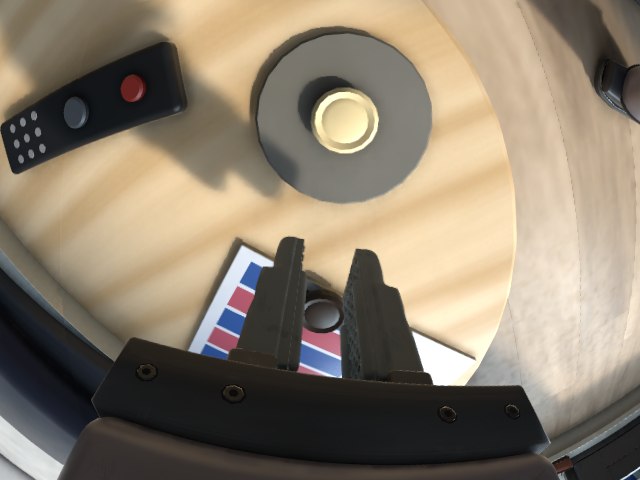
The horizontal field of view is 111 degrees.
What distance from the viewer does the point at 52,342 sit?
19.5 centimetres

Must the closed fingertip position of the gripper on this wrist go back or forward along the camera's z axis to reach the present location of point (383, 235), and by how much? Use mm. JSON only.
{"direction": "forward", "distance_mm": 37}

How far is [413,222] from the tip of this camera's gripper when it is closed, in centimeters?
6.6

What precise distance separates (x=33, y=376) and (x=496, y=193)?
0.357 meters

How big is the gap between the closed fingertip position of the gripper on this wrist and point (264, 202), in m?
0.056

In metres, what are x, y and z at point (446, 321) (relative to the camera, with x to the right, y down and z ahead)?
(0.090, 0.058, 0.219)

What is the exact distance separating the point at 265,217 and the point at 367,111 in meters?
0.082

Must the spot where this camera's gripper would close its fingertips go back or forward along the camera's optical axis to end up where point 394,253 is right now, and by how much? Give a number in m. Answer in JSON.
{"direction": "forward", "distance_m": 0.042}

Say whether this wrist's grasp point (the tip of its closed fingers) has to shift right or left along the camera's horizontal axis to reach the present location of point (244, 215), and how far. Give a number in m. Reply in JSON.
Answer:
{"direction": "left", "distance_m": 0.045}

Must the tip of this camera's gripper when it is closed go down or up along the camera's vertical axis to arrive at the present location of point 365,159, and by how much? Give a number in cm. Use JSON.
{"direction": "up", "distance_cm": 5.4}

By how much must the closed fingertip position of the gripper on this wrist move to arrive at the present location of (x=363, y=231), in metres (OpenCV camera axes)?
(0.023, -0.019, 0.036)

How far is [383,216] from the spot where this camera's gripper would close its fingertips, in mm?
53

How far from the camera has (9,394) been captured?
0.559ft

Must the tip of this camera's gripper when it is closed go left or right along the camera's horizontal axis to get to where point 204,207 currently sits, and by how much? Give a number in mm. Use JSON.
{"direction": "left", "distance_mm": 69}

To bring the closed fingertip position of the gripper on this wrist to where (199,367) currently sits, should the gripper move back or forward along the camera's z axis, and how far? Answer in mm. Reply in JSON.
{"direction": "back", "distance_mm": 93}

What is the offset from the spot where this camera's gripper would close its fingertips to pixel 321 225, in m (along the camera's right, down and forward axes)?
(-0.001, -0.022, 0.035)

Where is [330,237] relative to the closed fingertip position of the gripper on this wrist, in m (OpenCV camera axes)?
(0.004, -0.015, 0.038)

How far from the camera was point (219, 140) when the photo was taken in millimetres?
166

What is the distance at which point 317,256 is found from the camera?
0.645 ft

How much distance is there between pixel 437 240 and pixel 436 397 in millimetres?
139
